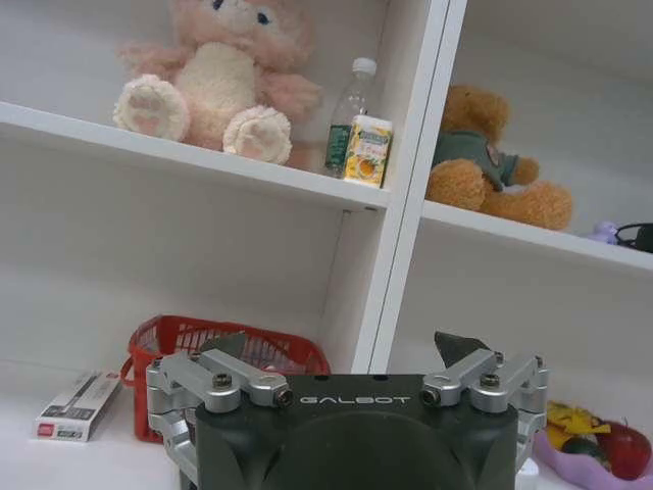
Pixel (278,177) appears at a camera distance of 40.2 centimetres.
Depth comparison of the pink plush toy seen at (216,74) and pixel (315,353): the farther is pixel (315,353).
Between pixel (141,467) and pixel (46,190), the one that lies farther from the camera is pixel (46,190).
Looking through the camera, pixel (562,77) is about 70.1 centimetres away.
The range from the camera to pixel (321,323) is 64.3 centimetres.
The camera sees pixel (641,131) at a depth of 73.2 centimetres.
